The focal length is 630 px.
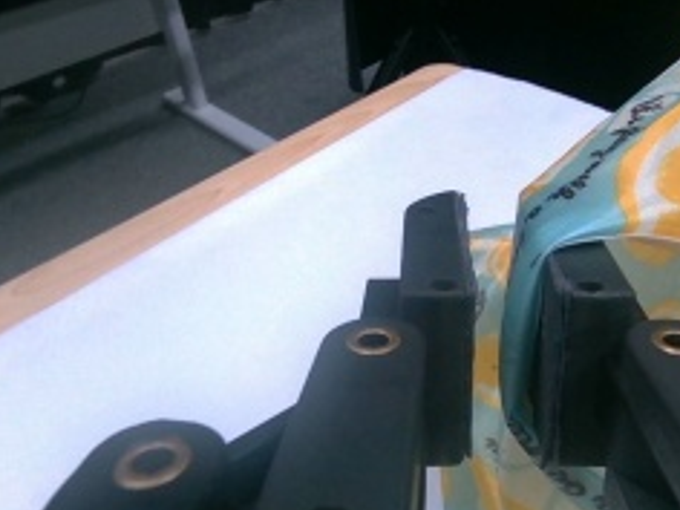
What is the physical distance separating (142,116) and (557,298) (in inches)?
77.04

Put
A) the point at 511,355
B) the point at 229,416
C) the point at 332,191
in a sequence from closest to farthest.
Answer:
the point at 511,355, the point at 229,416, the point at 332,191

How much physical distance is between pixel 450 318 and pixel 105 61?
233.1 centimetres

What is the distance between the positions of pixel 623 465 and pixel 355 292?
0.867 ft

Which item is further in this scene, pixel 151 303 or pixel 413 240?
pixel 151 303

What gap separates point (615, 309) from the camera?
0.251 feet

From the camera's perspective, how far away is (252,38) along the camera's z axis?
2255mm

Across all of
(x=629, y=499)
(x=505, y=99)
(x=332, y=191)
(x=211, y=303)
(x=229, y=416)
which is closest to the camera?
(x=629, y=499)

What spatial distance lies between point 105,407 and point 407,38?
1.343 meters

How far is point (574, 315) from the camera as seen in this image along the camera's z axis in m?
0.078

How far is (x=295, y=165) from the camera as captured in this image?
43.6 cm

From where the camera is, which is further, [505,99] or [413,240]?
[505,99]

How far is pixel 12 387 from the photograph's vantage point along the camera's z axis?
12.60 inches

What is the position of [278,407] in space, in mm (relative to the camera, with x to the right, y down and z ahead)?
(-27, 69, 289)

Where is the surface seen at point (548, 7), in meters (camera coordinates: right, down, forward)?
(0.448, -0.534, 1.296)

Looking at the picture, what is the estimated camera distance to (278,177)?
429 mm

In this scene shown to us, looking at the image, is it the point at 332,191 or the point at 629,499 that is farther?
the point at 332,191

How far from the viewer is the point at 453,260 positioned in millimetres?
92

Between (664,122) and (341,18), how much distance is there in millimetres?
2401

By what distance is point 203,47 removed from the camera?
2242 millimetres

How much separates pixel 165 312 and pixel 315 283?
0.256 feet

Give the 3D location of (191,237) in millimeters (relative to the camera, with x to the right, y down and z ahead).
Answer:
(-85, -10, 389)

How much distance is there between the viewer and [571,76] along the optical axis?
134.9 centimetres
